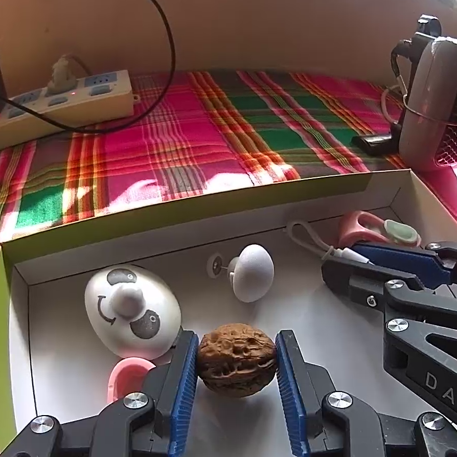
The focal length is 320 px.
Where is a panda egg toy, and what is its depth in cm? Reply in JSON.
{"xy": [132, 311], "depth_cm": 11.7}
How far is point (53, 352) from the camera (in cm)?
12.1
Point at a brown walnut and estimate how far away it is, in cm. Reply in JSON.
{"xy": [237, 366], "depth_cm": 10.8}
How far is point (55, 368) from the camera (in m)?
0.117
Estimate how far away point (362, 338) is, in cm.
14.4
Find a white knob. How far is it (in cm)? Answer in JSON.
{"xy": [254, 270], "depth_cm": 13.5}
